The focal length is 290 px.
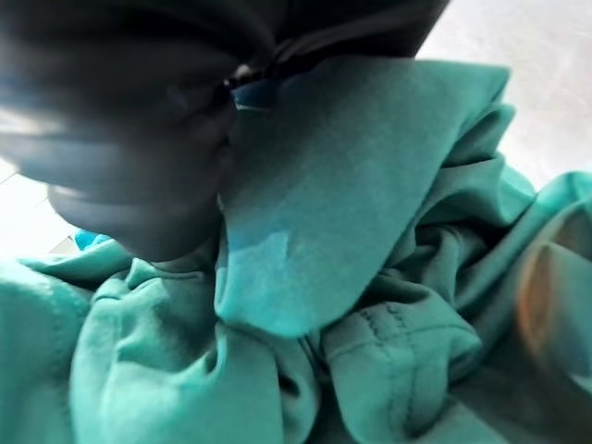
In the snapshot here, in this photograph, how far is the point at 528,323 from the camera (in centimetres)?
8.3

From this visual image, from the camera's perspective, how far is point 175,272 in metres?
0.079

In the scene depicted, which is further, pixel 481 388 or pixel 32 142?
pixel 481 388

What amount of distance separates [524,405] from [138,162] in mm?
115

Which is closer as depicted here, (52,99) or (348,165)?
(52,99)

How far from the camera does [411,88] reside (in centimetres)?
7.3

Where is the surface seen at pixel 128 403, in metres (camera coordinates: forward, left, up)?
(0.069, 0.036, -0.039)

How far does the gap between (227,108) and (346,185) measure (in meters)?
0.034

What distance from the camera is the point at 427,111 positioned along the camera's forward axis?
73 mm

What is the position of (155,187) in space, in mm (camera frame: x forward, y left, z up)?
(68, 29, 12)

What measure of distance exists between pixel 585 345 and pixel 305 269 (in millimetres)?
72

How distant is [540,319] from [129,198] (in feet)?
0.376

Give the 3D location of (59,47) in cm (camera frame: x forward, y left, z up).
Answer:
(4.5, 3.5, 3.0)

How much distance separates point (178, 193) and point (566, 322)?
0.344 feet

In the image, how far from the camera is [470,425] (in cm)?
7.2

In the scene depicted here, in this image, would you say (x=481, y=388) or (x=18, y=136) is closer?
(x=18, y=136)

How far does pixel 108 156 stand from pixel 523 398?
120mm

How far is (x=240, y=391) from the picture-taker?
0.066 meters

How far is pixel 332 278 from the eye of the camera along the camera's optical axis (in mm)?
71

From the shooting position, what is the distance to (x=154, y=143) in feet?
0.194

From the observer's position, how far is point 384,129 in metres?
0.074
